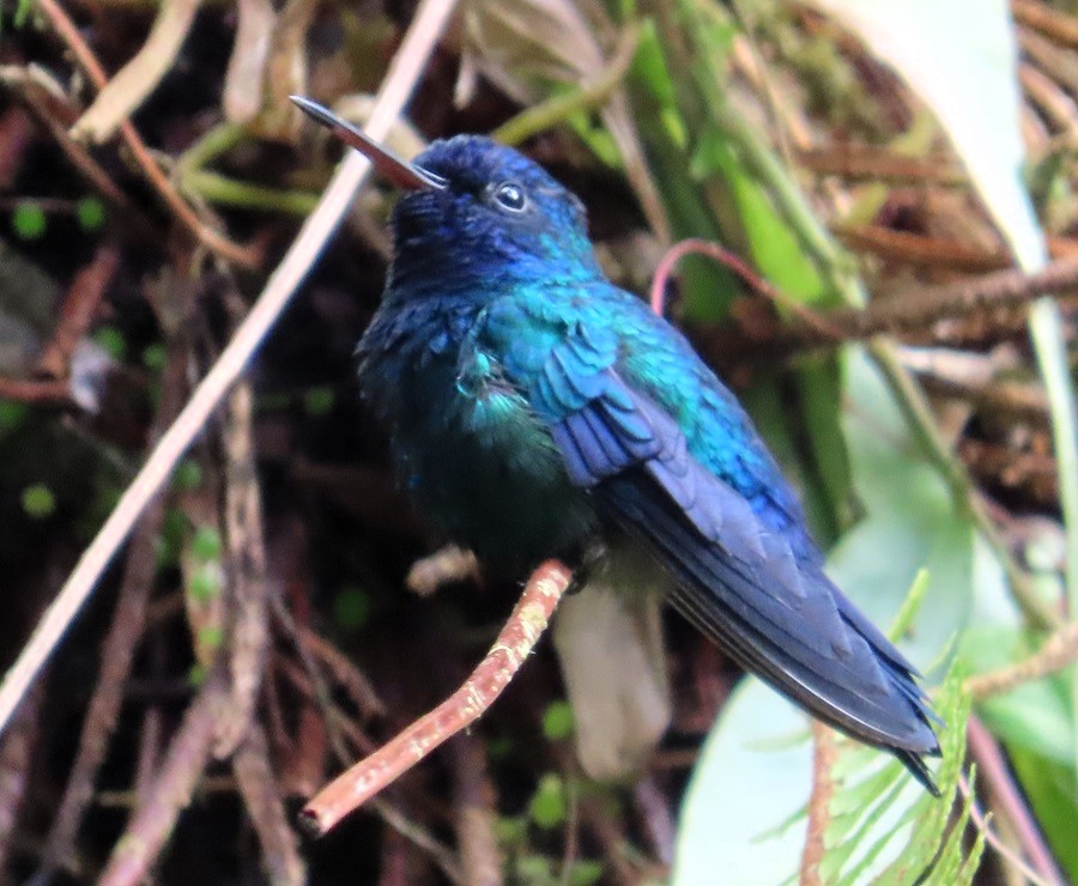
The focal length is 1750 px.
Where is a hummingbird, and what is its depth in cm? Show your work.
Pixel: (599, 437)
Edges: (297, 97), (934, 792)
Apparent size = √((934 - 297)² + (792 - 97)²) = 943 px
Actual size ≈ 9.9 cm
Distance from the camera = focal length · actual size / apparent size = 1750 · 9.9 / 943 = 18.4 cm
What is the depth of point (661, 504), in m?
0.18
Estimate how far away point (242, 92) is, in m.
0.20
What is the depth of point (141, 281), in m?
0.21
